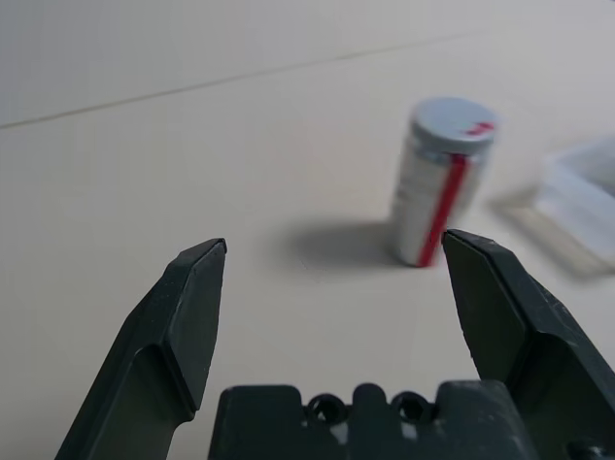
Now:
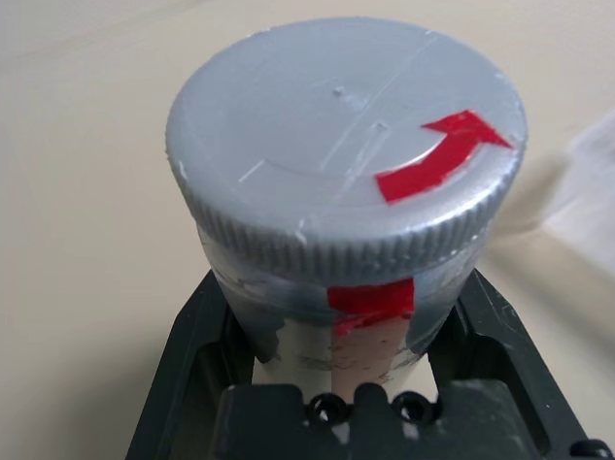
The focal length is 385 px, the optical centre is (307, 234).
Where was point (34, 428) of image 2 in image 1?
[276, 264]
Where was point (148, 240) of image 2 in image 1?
[316, 197]
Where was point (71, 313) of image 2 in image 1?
[283, 224]
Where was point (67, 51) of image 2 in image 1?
[252, 95]
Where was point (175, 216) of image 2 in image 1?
[329, 189]
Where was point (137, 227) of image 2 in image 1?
[310, 191]
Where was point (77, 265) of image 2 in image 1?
[282, 204]
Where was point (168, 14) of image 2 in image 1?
[309, 77]
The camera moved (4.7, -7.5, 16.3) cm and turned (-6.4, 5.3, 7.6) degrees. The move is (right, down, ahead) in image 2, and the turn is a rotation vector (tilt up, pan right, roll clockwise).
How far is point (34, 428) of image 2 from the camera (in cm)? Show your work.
Same point in image 1: (276, 264)
Lens distortion: small
Without the rotation = (276, 264) rotated by (6.4, -5.3, -7.6) degrees = (241, 227)
Disparity in x = 241 - 34 = 207 px
Pixels from centre = 241 - 307 = -66 px
Depth = (focal length · move right - pixels from centre · move ahead) / disparity = (385 · 4.7 - (-66) · 16.3) / 207 = (1809.5 - (-1075.8)) / 207 = 2885.3 / 207 = 13.9 cm
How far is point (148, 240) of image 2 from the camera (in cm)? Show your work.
Same point in image 1: (316, 197)
Lens distortion: small
Without the rotation = (316, 197) rotated by (6.4, -5.3, -7.6) degrees = (272, 154)
Disparity in x = 272 - 148 = 124 px
Pixels from centre = 272 - 307 = -35 px
Depth = (focal length · move right - pixels from centre · move ahead) / disparity = (385 · 4.7 - (-35) · 16.3) / 124 = (1809.5 - (-570.5)) / 124 = 2380 / 124 = 19.2 cm
